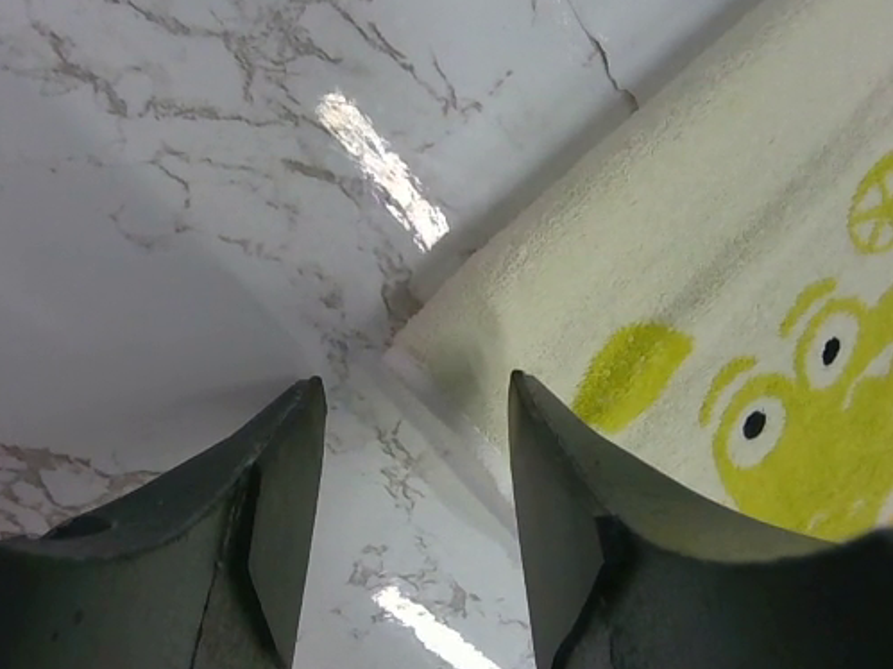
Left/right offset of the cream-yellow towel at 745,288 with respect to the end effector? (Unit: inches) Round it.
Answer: Just about 4in to the right.
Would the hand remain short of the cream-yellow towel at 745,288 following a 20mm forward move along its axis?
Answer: yes
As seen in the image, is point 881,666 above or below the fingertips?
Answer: In the image, point 881,666 is below the fingertips.
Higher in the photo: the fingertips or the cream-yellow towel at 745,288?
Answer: The cream-yellow towel at 745,288 is higher in the photo.
